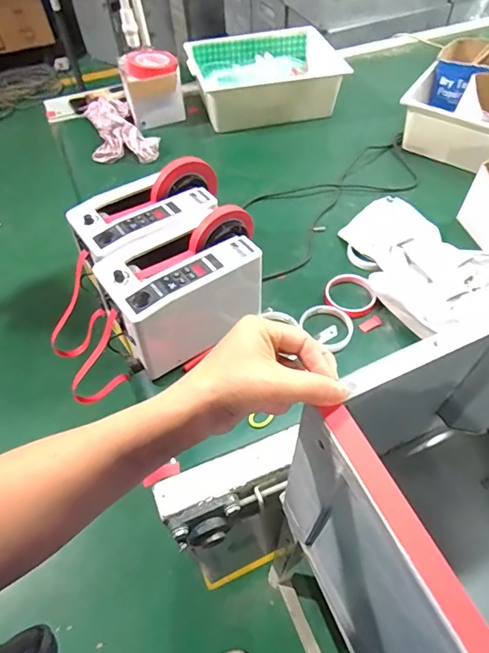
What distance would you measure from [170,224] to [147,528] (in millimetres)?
938

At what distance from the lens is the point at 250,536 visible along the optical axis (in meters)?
0.74

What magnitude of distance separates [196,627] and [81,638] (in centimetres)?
29.0

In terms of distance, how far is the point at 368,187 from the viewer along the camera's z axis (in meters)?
0.94

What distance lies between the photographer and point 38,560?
0.913 feet

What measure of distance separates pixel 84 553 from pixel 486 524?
1.06 meters

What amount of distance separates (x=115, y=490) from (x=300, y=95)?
1081 mm

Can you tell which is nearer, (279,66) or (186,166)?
(186,166)

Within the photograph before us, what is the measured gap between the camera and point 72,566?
3.862 ft

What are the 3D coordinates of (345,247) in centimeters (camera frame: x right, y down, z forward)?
(19.4, -15.0, 83.3)

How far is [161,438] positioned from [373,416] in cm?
45.7

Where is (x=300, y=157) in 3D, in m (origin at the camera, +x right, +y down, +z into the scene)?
(0.132, -0.396, 1.023)

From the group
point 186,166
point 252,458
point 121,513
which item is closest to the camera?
point 252,458

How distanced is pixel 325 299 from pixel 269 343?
0.48 m

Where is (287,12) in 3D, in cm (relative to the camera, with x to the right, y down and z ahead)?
(17.1, -125.6, 174.8)

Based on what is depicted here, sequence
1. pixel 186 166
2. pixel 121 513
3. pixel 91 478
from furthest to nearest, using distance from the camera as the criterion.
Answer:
pixel 121 513 > pixel 186 166 > pixel 91 478

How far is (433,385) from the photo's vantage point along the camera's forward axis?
2.027 feet

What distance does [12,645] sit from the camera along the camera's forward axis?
429mm

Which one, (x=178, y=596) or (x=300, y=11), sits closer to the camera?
(x=178, y=596)

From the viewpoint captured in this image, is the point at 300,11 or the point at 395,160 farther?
the point at 300,11

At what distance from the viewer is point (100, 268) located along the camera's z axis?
62.1cm

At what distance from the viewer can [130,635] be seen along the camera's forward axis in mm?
1094

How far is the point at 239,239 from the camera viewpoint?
2.109 ft
